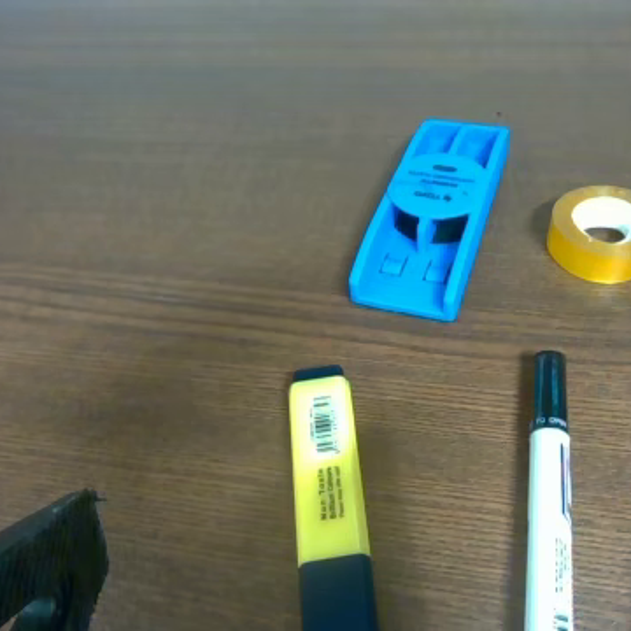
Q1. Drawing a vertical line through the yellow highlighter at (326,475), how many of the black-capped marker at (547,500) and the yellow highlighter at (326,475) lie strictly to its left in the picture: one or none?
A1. none

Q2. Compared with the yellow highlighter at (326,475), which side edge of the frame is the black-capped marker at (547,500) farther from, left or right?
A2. left

